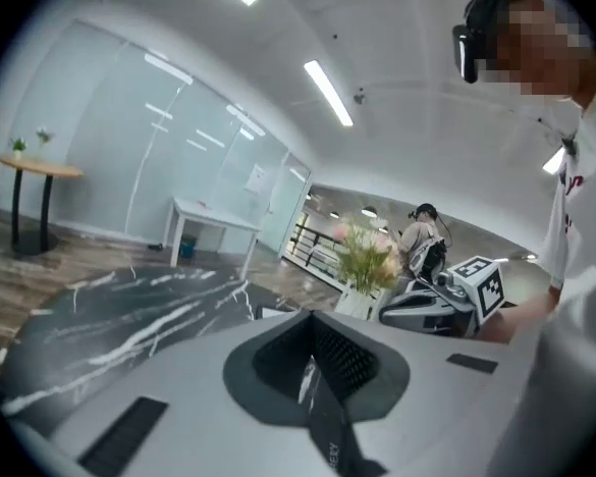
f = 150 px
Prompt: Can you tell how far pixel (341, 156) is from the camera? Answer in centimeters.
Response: 338.9cm, roughly.

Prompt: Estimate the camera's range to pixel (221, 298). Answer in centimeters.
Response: Somewhere near 45.0cm.

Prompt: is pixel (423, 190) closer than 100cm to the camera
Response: no

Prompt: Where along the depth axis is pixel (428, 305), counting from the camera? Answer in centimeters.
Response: It's roughly 17.7cm from the lens.

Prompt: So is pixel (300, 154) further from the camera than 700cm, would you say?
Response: no

